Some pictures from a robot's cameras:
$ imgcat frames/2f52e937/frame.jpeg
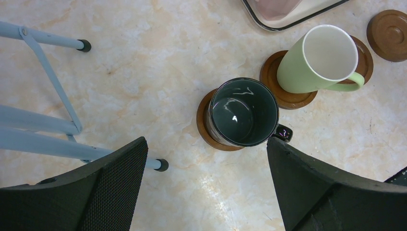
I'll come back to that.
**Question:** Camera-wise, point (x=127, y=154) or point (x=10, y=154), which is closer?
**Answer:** Point (x=127, y=154).

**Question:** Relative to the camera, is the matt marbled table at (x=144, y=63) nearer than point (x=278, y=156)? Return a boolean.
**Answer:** False

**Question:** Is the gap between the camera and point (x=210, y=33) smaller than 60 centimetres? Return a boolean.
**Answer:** True

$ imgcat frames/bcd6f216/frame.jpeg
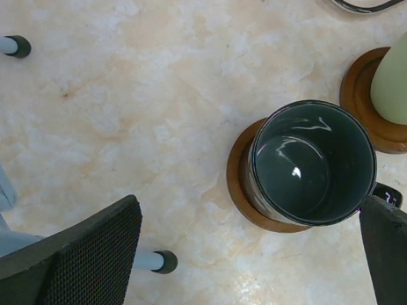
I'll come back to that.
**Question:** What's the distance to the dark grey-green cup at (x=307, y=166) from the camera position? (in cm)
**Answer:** Approx. 34.5 centimetres.

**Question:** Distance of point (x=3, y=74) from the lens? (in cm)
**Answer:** Approx. 37.1 centimetres.

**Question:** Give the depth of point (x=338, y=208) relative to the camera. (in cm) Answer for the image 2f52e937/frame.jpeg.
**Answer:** Approx. 7.0 centimetres.

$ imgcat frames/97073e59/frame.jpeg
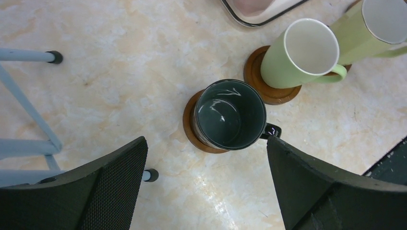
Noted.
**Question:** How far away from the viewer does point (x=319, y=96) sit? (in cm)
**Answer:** Approx. 38.8 centimetres.

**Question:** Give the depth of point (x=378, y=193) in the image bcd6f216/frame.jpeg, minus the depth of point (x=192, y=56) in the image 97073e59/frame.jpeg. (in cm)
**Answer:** -9.8 centimetres.

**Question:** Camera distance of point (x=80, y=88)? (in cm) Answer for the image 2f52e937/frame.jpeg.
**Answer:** Approx. 33.9 centimetres.

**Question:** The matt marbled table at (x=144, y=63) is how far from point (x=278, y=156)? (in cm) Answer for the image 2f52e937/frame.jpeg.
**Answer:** Approx. 30.0 centimetres.

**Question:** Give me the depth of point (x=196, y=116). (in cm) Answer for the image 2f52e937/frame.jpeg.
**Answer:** Approx. 35.3 centimetres.

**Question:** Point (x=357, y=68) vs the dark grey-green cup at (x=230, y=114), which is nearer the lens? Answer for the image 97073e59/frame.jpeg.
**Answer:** The dark grey-green cup at (x=230, y=114).

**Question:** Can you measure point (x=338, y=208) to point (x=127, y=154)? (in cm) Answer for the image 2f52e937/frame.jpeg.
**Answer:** Approx. 9.7 centimetres.

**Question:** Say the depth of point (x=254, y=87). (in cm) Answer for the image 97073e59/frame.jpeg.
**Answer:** Approx. 36.1 centimetres.

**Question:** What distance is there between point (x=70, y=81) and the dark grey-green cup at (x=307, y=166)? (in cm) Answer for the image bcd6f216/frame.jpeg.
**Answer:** Approx. 23.4 centimetres.

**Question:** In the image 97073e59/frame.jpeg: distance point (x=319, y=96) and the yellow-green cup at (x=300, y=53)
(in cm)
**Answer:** Approx. 10.8 centimetres.

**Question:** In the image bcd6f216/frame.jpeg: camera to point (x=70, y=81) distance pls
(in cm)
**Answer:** Approx. 37.0 centimetres.

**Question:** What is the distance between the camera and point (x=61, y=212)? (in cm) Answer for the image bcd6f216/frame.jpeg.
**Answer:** Approx. 34.7 centimetres.

